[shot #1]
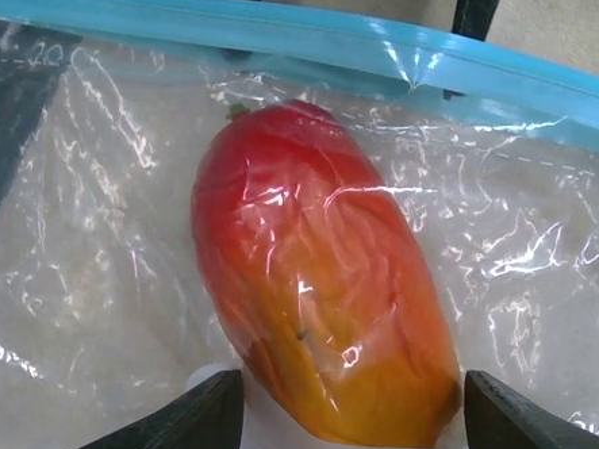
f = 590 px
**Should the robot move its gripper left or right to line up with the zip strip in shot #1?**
right

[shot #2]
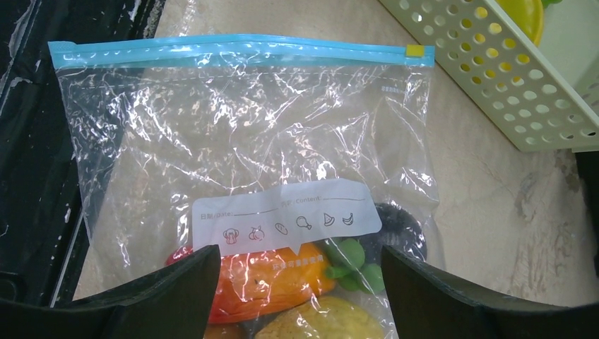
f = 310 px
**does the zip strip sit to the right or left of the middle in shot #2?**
left

